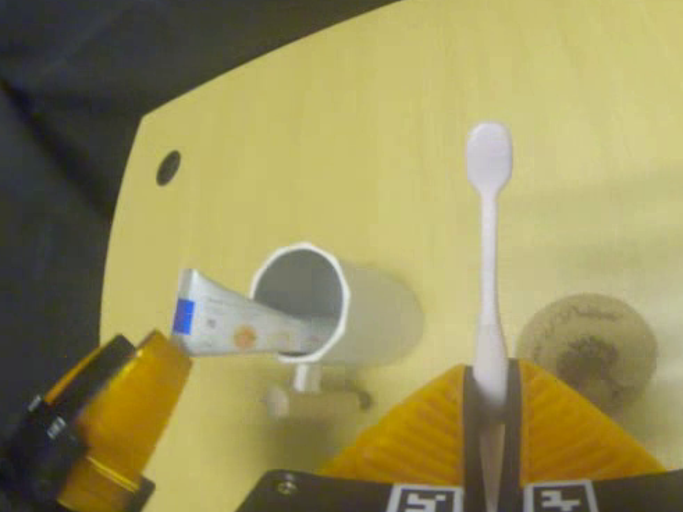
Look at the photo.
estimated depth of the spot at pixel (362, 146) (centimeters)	37.2
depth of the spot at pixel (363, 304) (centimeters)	22.6
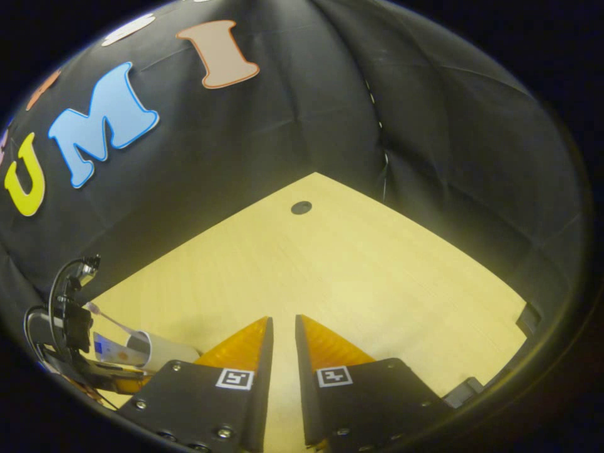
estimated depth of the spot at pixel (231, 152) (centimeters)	45.6
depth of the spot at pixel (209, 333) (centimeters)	24.8
